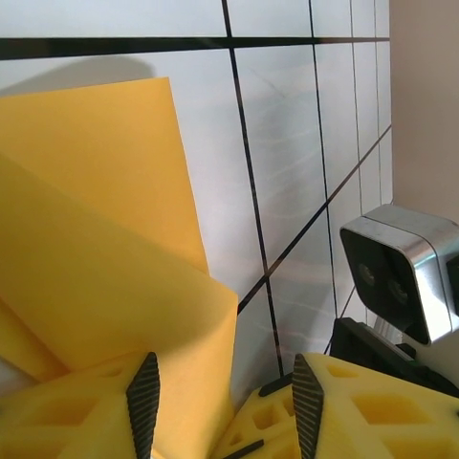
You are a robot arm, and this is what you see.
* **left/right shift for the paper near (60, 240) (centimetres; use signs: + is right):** -4
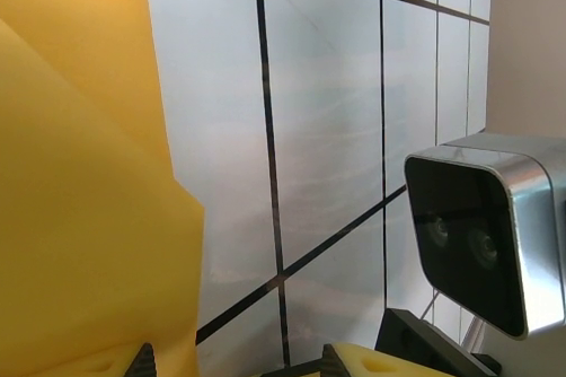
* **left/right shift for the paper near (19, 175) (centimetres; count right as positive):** -3
